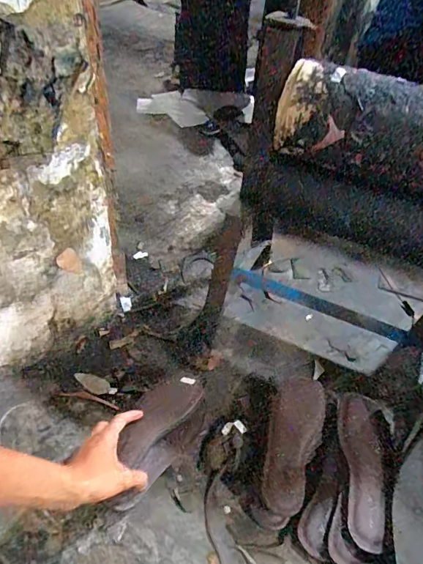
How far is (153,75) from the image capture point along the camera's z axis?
176.1 centimetres

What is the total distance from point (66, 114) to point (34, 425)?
451mm

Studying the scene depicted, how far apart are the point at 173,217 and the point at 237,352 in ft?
1.45

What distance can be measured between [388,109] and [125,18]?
1.79 metres

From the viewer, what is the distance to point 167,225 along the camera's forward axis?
3.608ft

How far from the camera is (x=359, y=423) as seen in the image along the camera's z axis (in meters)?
0.73

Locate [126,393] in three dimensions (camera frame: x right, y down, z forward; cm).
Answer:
(-14.9, 19.7, 76.0)

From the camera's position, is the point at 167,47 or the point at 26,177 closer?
the point at 26,177

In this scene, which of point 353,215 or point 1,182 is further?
point 353,215

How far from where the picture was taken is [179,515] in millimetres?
598

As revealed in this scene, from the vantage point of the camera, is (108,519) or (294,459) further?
(294,459)

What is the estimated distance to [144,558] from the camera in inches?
21.53

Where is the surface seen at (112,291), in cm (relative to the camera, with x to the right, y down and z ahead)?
(-19.1, 1.8, 82.8)

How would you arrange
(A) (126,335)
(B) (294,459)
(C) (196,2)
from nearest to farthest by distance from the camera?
(B) (294,459) → (A) (126,335) → (C) (196,2)

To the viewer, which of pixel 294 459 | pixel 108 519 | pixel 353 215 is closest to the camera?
pixel 108 519

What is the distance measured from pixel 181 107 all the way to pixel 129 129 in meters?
0.20

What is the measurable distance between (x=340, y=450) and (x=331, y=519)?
4.36 inches

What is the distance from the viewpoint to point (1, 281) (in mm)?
598

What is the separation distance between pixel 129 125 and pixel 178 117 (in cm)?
17.6

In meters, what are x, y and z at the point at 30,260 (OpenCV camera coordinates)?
(-0.262, -0.031, 0.622)

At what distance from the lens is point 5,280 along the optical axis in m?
0.60

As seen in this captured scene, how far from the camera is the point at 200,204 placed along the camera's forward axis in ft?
3.82

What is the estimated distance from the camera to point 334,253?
3.239ft
